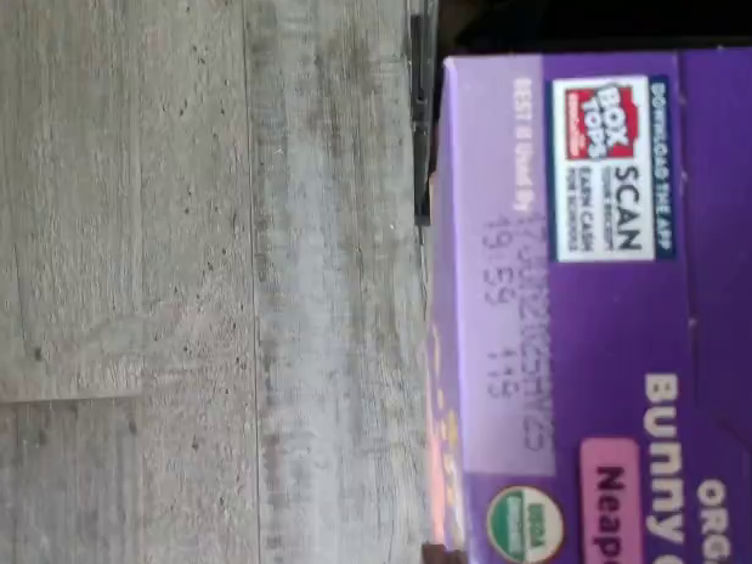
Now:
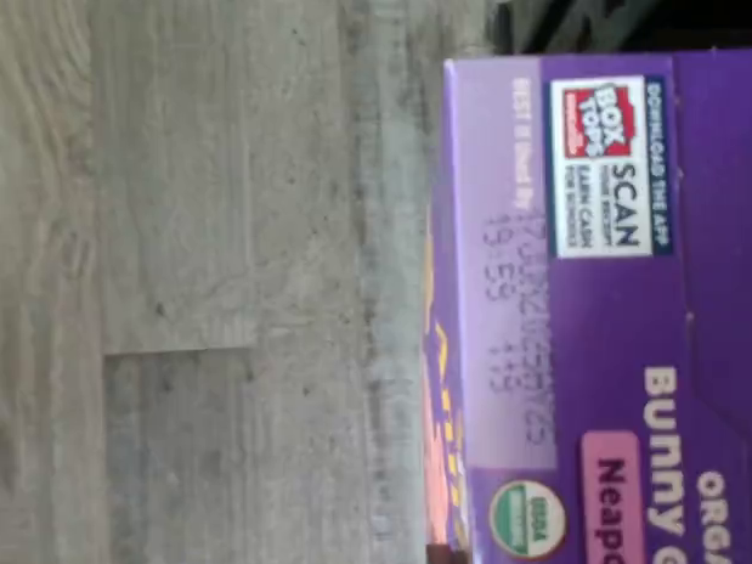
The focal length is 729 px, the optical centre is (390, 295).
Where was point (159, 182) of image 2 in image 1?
[43, 213]
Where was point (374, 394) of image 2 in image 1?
[271, 449]
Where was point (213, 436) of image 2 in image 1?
[90, 495]
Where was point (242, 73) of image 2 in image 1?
[136, 94]
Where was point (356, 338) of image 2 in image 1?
[253, 385]
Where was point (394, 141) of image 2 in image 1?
[300, 167]
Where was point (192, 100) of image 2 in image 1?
[82, 124]
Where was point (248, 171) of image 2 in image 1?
[139, 200]
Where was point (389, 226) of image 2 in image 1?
[293, 260]
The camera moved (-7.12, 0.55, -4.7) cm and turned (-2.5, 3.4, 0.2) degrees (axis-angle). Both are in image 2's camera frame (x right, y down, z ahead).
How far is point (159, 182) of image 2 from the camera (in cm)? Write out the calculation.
In image 1: (43, 213)
Lens distortion: small
Without the rotation = (43, 213) rotated by (2.5, -3.4, -0.2) degrees = (-14, 179)
Parallax in x = -14 - 159 = -173 px
Pixels from centre = -14 - 390 = -404 px
Depth = (focal length * move right - pixels from centre * move ahead) / parallax = (729 * (-7.12) - (-404) * (-4.7)) / (-173) = (-5190.48 - 1898.8) / (-173) = -7089.28 / (-173) = 41.0 cm
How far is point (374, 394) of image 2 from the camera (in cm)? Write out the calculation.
In image 1: (271, 449)
Lens distortion: small
Without the rotation = (271, 449) rotated by (2.5, -3.4, -0.2) degrees = (228, 418)
Parallax in x = 228 - 374 = -146 px
Pixels from centre = 228 - 390 = -162 px
Depth = (focal length * move right - pixels from centre * move ahead) / parallax = (729 * (-7.12) - (-162) * (-4.7)) / (-146) = (-5190.48 - 761.4) / (-146) = -5951.88 / (-146) = 40.8 cm
